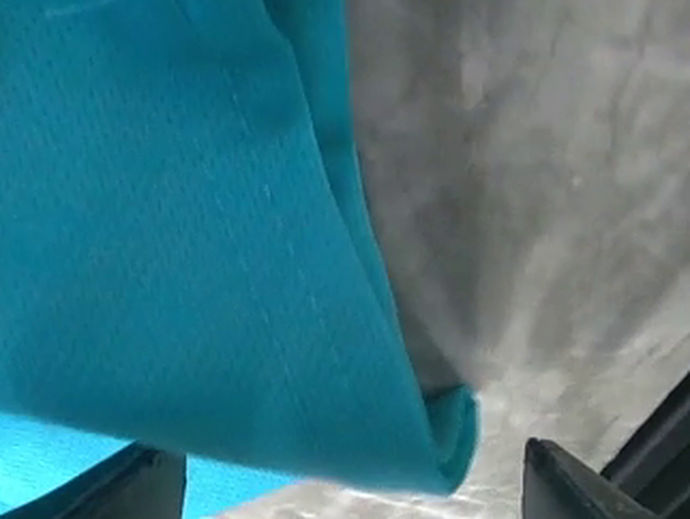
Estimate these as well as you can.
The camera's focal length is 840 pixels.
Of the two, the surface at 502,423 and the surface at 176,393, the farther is the surface at 502,423.
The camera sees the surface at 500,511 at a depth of 20.8 cm.
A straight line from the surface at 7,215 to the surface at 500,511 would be 14.8 cm long.
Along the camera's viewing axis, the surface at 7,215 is 10.5 cm out.
